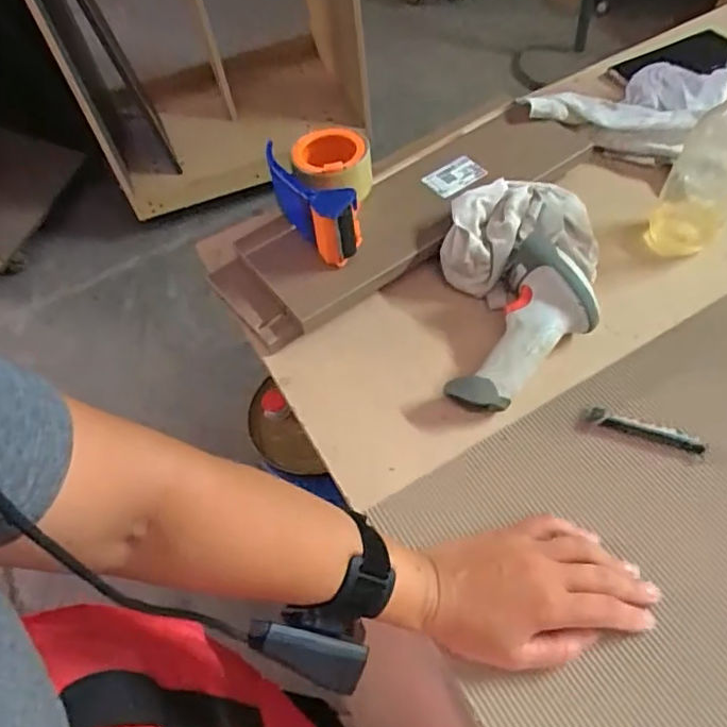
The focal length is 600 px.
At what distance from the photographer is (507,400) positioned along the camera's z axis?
494 mm

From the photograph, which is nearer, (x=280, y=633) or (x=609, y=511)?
(x=280, y=633)

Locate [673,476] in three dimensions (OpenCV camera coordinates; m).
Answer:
(0.236, 0.086, 0.462)

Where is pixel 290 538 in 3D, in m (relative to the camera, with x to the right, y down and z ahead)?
(-0.041, 0.098, 0.339)

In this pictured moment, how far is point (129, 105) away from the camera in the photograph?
62.41 inches

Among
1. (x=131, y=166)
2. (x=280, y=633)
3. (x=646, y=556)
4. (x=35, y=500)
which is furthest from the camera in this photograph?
(x=131, y=166)

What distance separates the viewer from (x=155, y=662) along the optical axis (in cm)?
41.9

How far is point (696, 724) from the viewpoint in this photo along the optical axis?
0.377 meters

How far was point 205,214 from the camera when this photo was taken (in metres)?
1.767

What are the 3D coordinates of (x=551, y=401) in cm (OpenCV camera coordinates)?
(15.7, 3.2, 50.6)

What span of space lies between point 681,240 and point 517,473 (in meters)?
0.301

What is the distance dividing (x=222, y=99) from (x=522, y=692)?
69.08 inches

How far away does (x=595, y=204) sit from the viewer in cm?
63.3

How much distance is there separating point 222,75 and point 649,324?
5.045 feet

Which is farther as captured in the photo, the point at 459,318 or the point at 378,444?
the point at 459,318

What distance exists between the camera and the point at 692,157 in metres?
0.563

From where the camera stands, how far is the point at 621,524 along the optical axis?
45.6cm

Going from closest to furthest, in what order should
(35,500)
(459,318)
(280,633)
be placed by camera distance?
(35,500) → (280,633) → (459,318)

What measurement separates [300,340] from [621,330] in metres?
0.291

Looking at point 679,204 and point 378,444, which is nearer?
point 378,444

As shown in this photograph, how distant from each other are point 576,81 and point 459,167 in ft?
0.939

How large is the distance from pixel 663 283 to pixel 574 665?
35.6cm

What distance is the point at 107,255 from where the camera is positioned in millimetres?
1661
